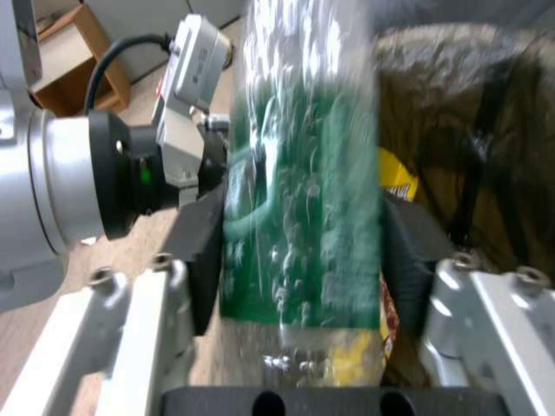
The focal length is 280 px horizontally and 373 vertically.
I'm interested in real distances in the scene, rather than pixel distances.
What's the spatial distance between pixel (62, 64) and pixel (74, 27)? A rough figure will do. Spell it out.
One hundred thirty-six millimetres
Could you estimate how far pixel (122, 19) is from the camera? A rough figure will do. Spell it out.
One thousand two hundred eighty-eight millimetres
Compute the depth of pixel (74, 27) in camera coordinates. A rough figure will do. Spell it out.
One thousand one hundred fifty millimetres
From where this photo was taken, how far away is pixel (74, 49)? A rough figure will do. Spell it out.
One thousand one hundred eighty-five millimetres
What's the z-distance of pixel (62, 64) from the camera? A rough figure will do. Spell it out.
One thousand one hundred ninety-five millimetres
